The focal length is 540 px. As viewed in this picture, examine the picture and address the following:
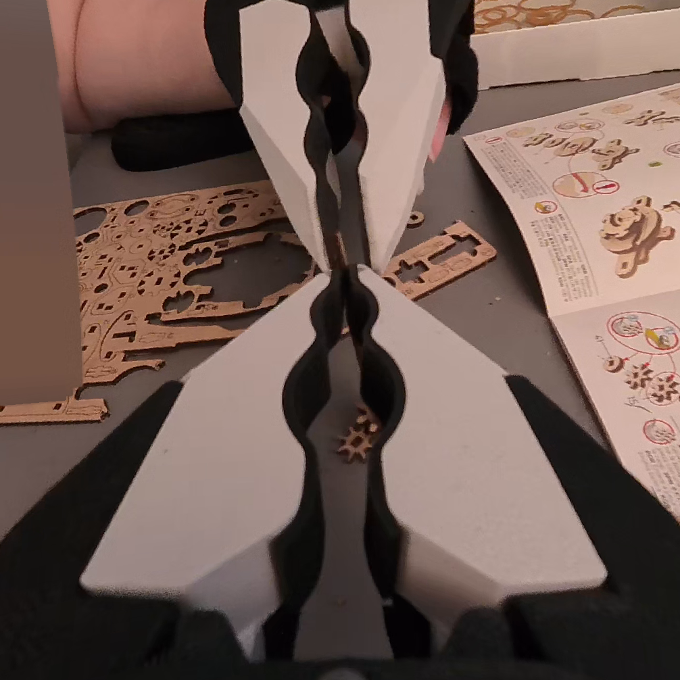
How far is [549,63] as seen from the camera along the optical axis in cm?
31.8

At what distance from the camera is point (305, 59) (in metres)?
0.173

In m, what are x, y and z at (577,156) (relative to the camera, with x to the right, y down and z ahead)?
(0.113, -0.089, 0.256)

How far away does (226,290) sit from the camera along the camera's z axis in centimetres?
26.9

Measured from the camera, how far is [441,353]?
0.336 feet

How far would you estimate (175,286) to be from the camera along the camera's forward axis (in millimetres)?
275

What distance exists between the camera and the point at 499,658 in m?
0.057

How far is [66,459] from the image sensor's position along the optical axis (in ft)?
0.731

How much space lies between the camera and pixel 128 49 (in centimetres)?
35.1

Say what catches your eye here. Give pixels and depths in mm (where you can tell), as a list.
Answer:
- thin wooden strip (338, 251)
- small gear (359, 434): 196 mm

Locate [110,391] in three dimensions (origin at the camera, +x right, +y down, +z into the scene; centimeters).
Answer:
(-10.1, 2.2, 24.2)
